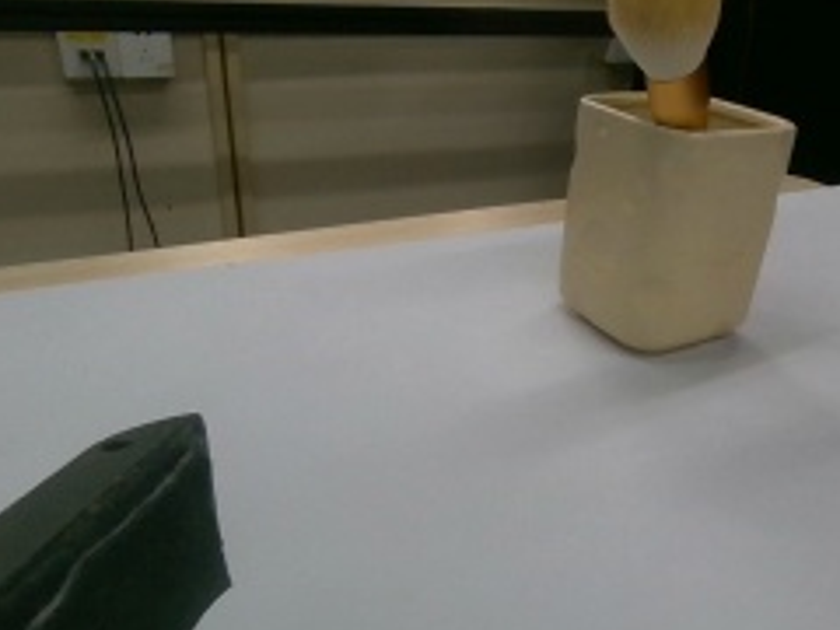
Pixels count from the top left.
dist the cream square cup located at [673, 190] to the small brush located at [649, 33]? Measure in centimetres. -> 6.8 cm
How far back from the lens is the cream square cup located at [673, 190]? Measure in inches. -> 12.8 in
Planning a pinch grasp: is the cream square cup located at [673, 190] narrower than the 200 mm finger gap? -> Yes
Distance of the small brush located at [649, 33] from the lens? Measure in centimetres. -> 28.0 cm
